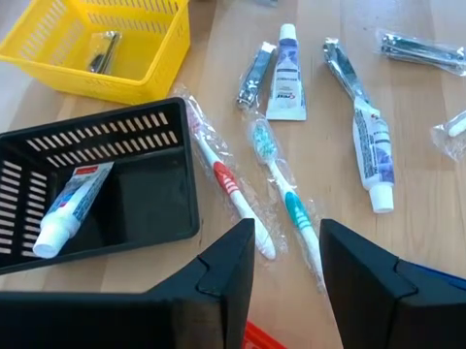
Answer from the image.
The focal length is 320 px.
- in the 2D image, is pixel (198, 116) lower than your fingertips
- No.
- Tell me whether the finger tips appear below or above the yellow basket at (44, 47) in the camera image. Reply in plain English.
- In the camera image, the finger tips are below the yellow basket at (44, 47).
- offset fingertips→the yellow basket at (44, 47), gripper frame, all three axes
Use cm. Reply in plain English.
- Relative to the gripper's fingertips, the yellow basket at (44, 47) is positioned 22.2 centimeters to the left, 7.2 centimeters up and 23.7 centimeters forward.
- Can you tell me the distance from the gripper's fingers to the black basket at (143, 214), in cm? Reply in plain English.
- The separation between the fingertips and the black basket at (143, 214) measures 19.1 centimeters.
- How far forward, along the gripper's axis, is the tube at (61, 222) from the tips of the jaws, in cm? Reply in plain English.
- Measured along the approach axis, the fingertips are short of the tube at (61, 222) by 9.6 centimeters.
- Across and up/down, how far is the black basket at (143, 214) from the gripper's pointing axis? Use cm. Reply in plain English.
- The sideways and vertical offset from the gripper's axis to the black basket at (143, 214) is 10.8 centimeters to the left and 6.6 centimeters down.
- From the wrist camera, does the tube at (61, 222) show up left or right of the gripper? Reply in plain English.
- To center on the tube at (61, 222), the arm must translate left.
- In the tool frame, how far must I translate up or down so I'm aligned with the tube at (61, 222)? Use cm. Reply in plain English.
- The up/down offset of the tube at (61, 222) from the tool axis, in the gripper's frame, is 4.8 centimeters down.
